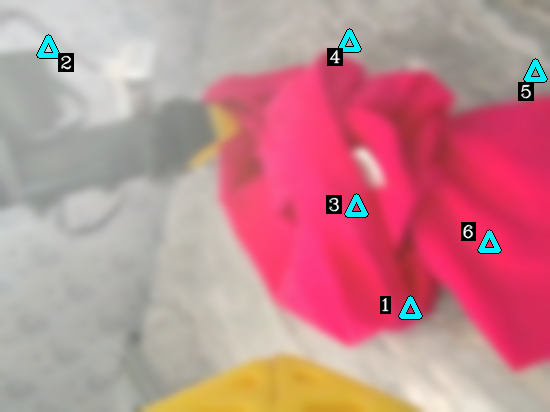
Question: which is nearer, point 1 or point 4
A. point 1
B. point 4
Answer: A

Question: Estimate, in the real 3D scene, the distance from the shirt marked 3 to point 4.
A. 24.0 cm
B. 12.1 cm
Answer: A

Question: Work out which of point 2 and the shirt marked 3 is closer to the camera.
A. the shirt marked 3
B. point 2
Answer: A

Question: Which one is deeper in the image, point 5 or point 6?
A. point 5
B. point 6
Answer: A

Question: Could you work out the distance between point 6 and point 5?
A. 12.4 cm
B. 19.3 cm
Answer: A

